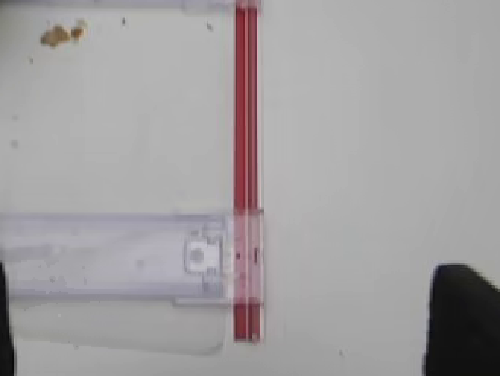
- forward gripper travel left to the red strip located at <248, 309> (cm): 14.5
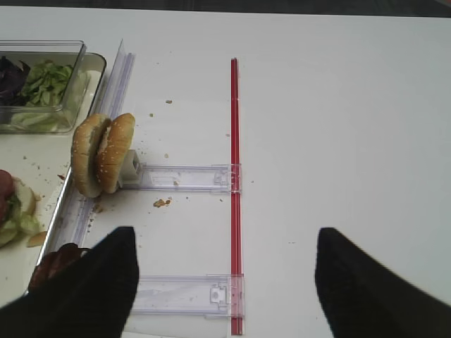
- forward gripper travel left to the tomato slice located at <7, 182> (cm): 22.9
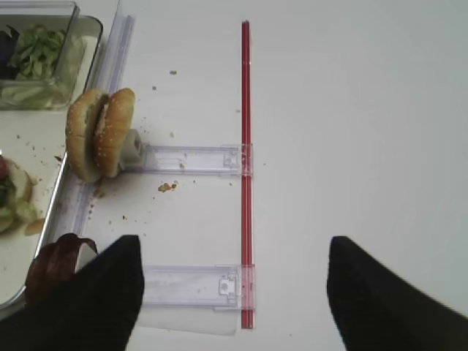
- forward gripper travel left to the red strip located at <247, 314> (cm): 14.1
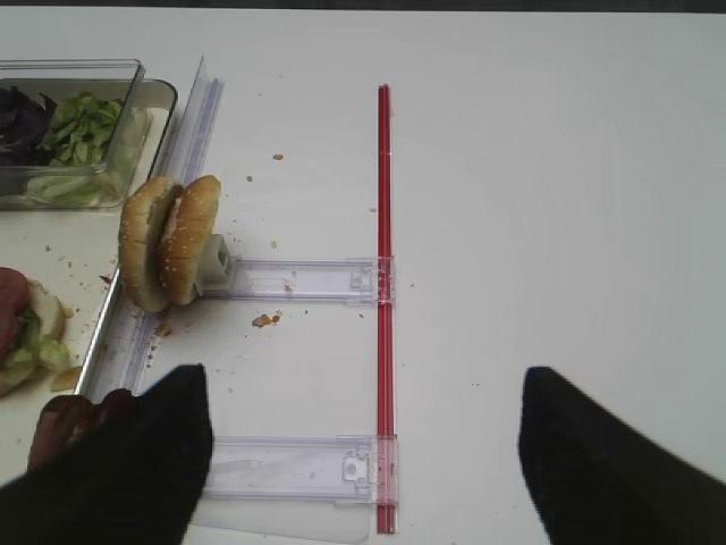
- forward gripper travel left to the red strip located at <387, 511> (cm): 13.7
